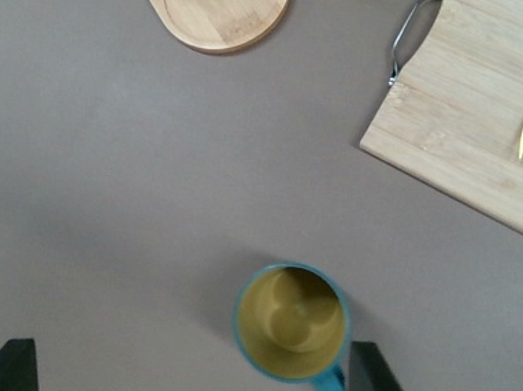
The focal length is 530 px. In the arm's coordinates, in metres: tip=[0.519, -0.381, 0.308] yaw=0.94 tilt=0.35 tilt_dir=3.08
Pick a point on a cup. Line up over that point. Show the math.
Cup: at (290, 309)
Going straight down, the gripper lands at: (284, 313)
Error right in the picture ≈ 0.005 m
Error up in the picture ≈ 0.003 m
Picture right, in the arm's axes = (cos(yaw), sin(yaw)) = (cos(0.94), sin(0.94)) = (0.590, 0.808)
Picture up, in the arm's axes = (-sin(yaw), cos(yaw)) = (-0.808, 0.590)
Move = error right × picture right + error up × picture up = 0.005 × (0.590, 0.808) + 0.003 × (-0.808, 0.590) = (0.001, 0.006) m
Goal = tip + move = (0.519, -0.381) + (0.001, 0.006) = (0.520, -0.375) m
Length of the move = √(0.001² + 0.006²) = 0.006 m
Lined up before moving (within 0.02 m)? 0.006 < 0.02, so yes
